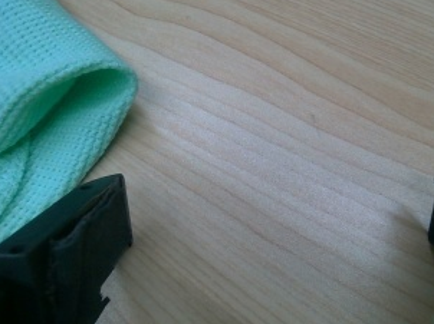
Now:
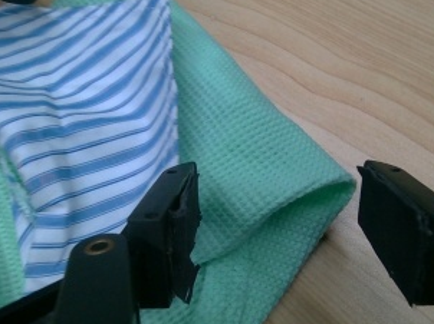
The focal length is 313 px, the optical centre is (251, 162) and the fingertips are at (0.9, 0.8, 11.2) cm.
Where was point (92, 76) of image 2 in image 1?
out of view
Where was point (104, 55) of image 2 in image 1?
out of view
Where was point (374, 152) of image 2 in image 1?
[191, 62]
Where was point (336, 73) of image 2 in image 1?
out of view
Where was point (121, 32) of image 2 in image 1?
out of view
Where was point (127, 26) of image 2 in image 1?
out of view
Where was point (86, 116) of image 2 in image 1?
out of view
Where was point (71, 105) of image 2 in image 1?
out of view
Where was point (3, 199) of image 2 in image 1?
out of view
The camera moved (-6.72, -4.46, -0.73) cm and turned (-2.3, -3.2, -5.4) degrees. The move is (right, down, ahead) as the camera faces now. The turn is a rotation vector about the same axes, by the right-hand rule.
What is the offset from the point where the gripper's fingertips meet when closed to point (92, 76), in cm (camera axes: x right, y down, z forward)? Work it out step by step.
Match in image 1: out of view, so can't triangulate
Estimated depth: about 12.9 cm
Right of the camera = (x - centre x) * depth / focal length = (92 - 251) * 12.9 / 313 = -6.6 cm
Down from the camera = (y - centre y) * depth / focal length = (76 - 162) * 12.9 / 313 = -3.5 cm
Offset = (right, down, depth) - fingertips = (-6.6, -3.5, 12.9) - (0.9, 0.8, 11.2) = (-7.5, -4.3, 1.7) cm
Between the fingers? no
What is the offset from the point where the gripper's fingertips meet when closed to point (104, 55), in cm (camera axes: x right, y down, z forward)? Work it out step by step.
Match in image 1: out of view, so can't triangulate
Estimated depth: about 13.0 cm
Right of the camera = (x - centre x) * depth / focal length = (104 - 251) * 13.0 / 313 = -6.1 cm
Down from the camera = (y - centre y) * depth / focal length = (55 - 162) * 13.0 / 313 = -4.4 cm
Offset = (right, down, depth) - fingertips = (-6.1, -4.4, 13.0) - (0.9, 0.8, 11.2) = (-7.0, -5.2, 1.8) cm
Between the fingers? no
